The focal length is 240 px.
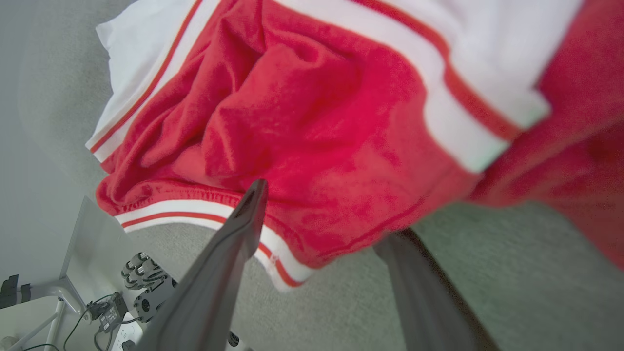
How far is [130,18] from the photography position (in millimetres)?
186

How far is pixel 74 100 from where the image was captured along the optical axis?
225 millimetres

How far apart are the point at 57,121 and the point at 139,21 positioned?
160 millimetres

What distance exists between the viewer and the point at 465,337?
5.2 centimetres

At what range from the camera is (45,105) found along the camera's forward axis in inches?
9.82

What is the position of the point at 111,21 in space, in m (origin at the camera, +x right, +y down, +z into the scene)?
(-0.171, -0.130, 0.195)

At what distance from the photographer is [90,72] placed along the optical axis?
8.35 inches

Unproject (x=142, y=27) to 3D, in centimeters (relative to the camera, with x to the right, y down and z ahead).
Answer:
(-13.0, -11.2, 17.8)

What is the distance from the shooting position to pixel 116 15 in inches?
7.62

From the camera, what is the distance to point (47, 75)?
24.6 centimetres

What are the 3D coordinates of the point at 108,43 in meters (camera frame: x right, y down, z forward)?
(-0.173, -0.111, 0.196)

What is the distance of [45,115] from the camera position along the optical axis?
0.820 ft

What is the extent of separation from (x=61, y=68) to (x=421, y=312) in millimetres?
364

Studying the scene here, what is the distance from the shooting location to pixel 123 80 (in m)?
0.179
